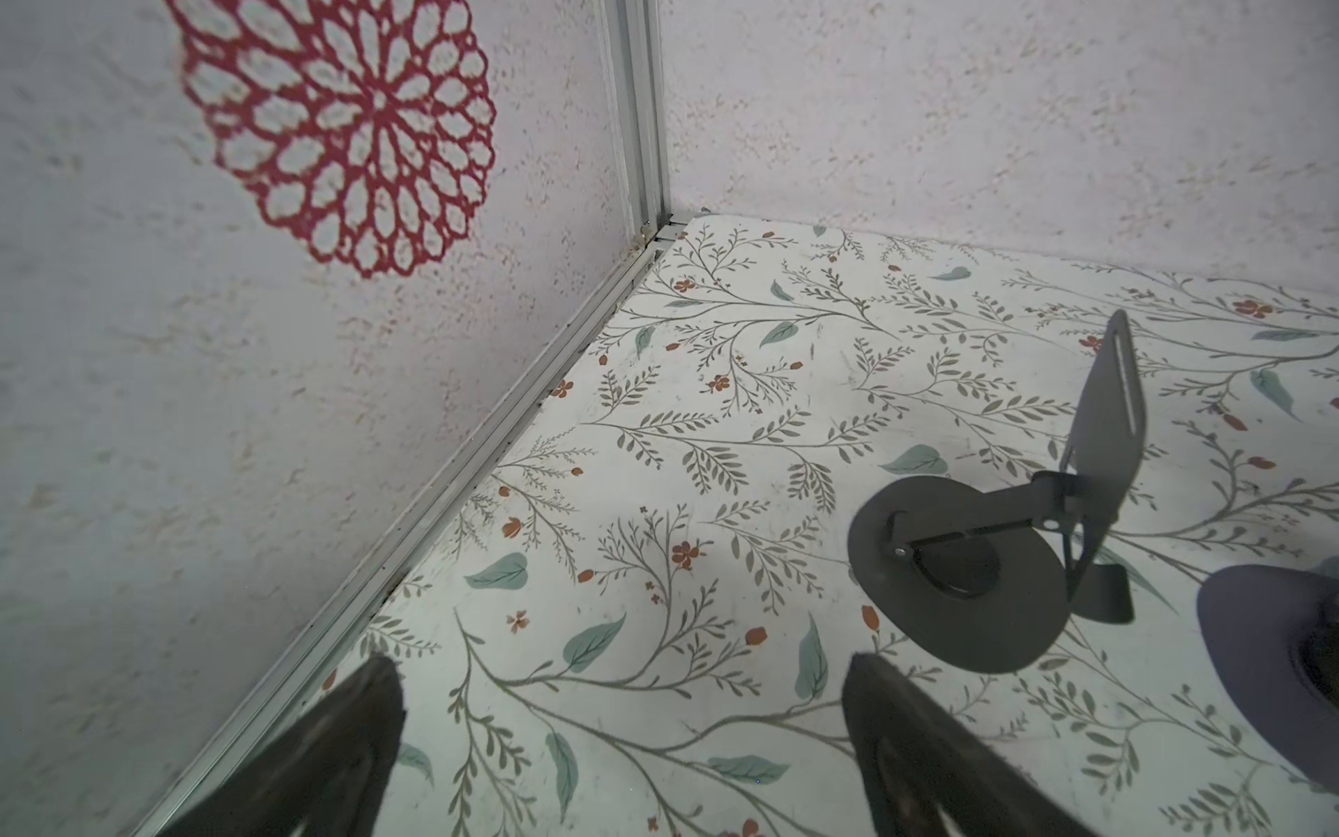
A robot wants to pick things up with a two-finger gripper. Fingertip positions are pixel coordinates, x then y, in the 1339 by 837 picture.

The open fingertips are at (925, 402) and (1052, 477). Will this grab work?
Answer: No

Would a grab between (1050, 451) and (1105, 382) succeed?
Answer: No

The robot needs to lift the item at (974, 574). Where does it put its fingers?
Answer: [[1008, 435], [1170, 524]]

